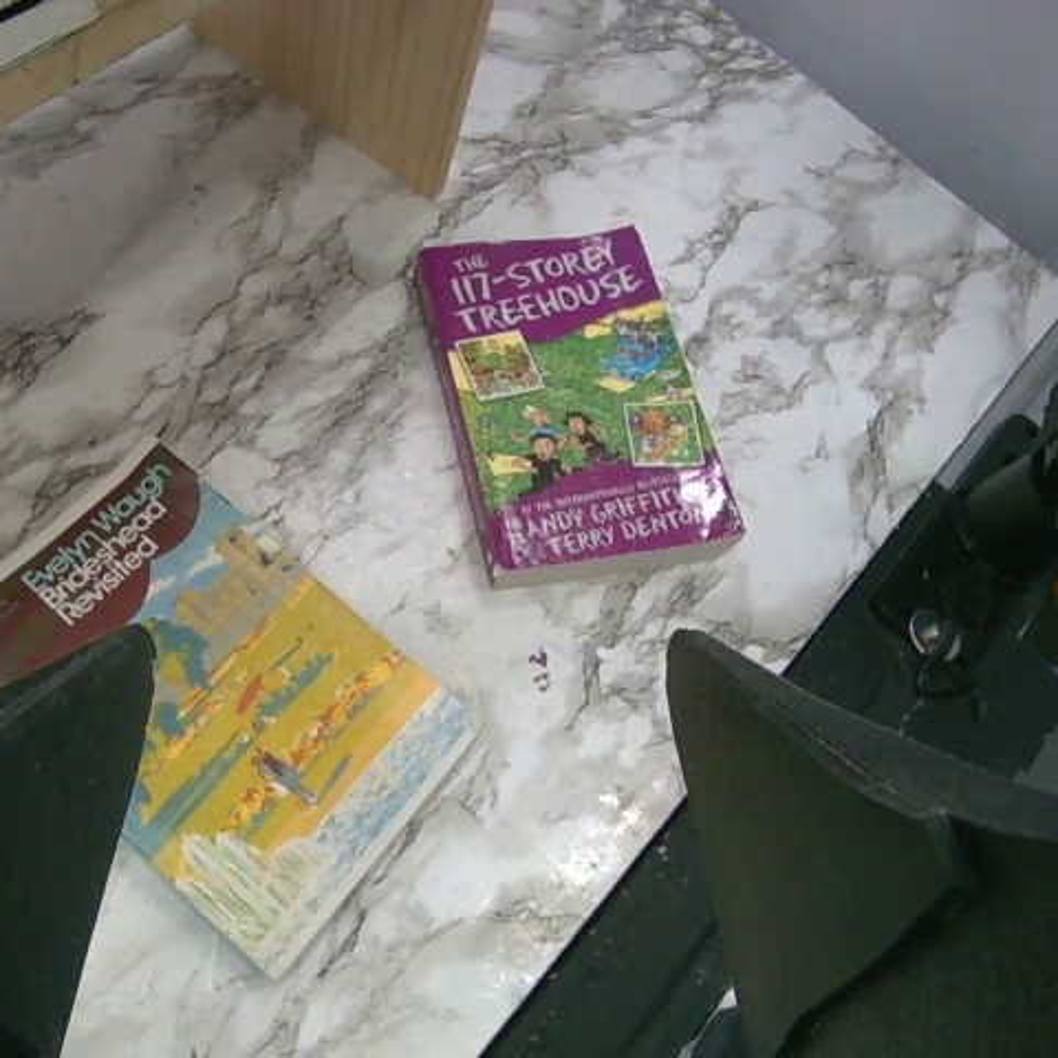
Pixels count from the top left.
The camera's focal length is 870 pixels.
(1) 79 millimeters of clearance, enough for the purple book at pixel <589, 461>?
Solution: nope
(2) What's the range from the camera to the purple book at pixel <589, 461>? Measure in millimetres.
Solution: It's roughly 442 millimeters from the lens.
